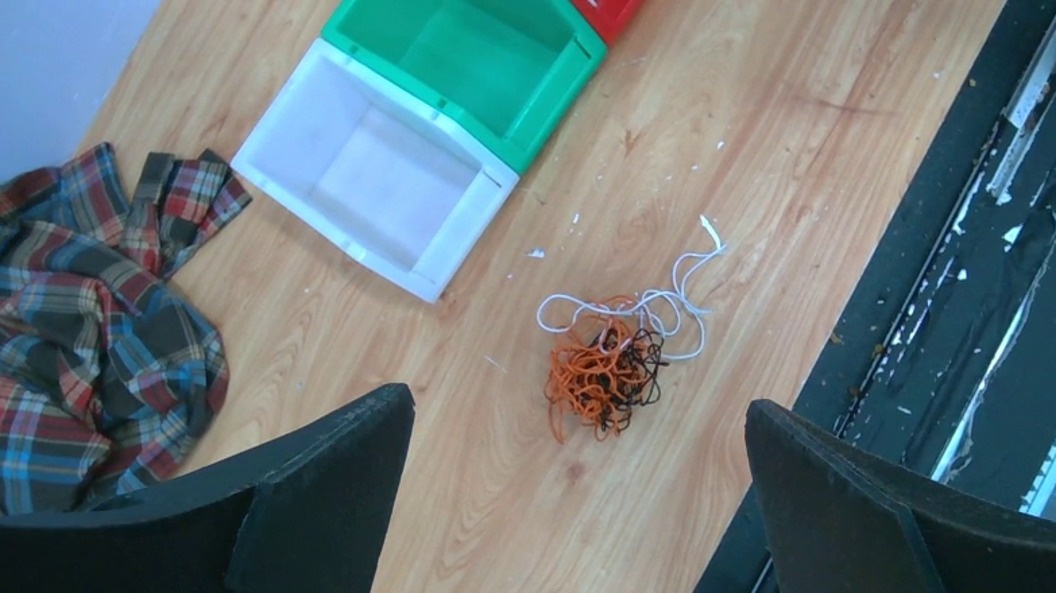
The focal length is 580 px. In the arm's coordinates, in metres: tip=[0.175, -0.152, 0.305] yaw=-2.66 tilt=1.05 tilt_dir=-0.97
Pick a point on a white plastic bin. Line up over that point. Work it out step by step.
White plastic bin: at (360, 158)
Going straight down, the gripper lands at: (660, 418)
Gap right in the picture ≈ -0.258 m
Gap up in the picture ≈ 0.218 m
Picture right, in the arm's axes = (cos(yaw), sin(yaw)) = (cos(-2.66), sin(-2.66)) = (-0.886, -0.463)
Picture up, in the arm's axes = (-sin(yaw), cos(yaw)) = (0.463, -0.886)
Move = gap right × picture right + gap up × picture up = -0.258 × (-0.886, -0.463) + 0.218 × (0.463, -0.886) = (0.330, -0.074) m
Target = tip + move = (0.175, -0.152) + (0.330, -0.074) = (0.505, -0.226) m
Distance to move = √(0.330² + (-0.074)²) = 0.338 m
Lined up before the move (within 0.02 m)? 0.338 ≥ 0.02, so no
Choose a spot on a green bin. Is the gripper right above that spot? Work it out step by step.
Green bin: at (495, 59)
Going straight down, the gripper lands at: (660, 418)
Gap right in the picture ≈ -0.138 m
Gap up in the picture ≈ 0.300 m
Picture right, in the arm's axes = (cos(yaw), sin(yaw)) = (cos(-2.66), sin(-2.66)) = (-0.886, -0.463)
Picture up, in the arm's axes = (-sin(yaw), cos(yaw)) = (0.463, -0.886)
Move = gap right × picture right + gap up × picture up = -0.138 × (-0.886, -0.463) + 0.300 × (0.463, -0.886) = (0.261, -0.202) m
Target = tip + move = (0.175, -0.152) + (0.261, -0.202) = (0.436, -0.354) m
Distance to move = √(0.261² + (-0.202)²) = 0.330 m
Lined up (within 0.02 m)? 0.330 ≥ 0.02, so no
